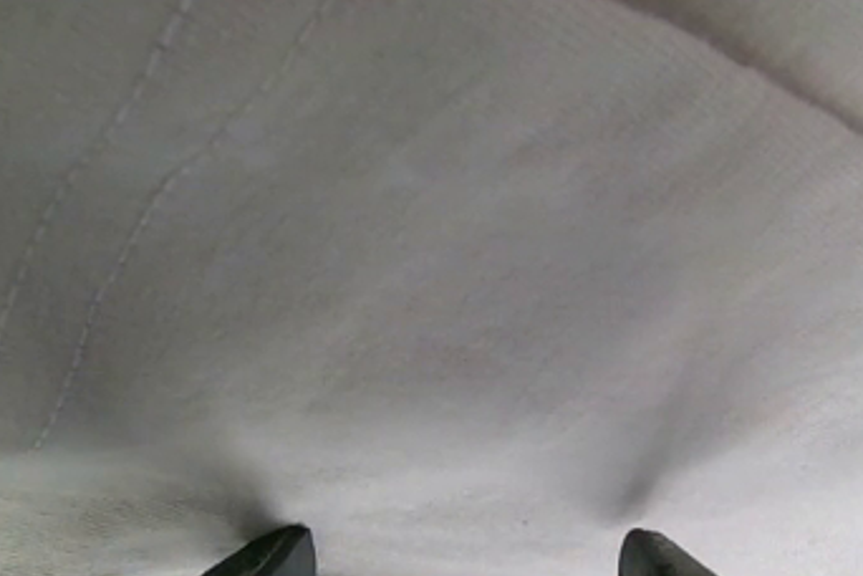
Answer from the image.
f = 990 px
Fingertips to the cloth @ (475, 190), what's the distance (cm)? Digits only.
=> 7.0
